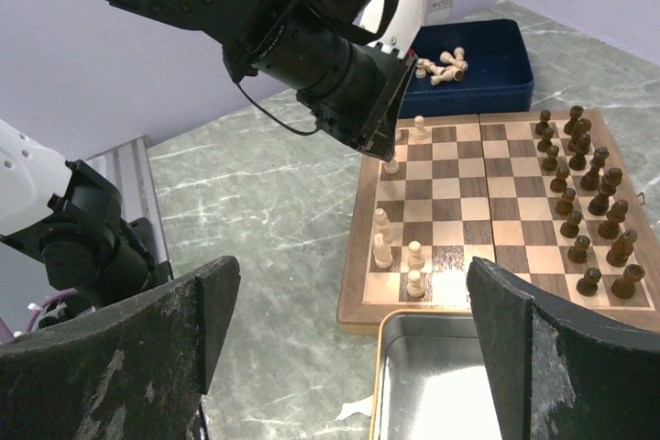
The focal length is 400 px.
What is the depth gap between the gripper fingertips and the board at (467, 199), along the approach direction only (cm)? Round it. ~21 cm
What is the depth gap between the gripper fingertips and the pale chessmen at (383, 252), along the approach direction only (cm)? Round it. ~13 cm
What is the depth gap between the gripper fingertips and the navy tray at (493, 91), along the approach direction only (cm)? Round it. ~35 cm
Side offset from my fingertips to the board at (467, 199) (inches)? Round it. right by 4 in
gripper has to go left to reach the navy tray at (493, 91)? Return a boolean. false
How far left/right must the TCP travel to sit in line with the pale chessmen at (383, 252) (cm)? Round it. right by 2 cm
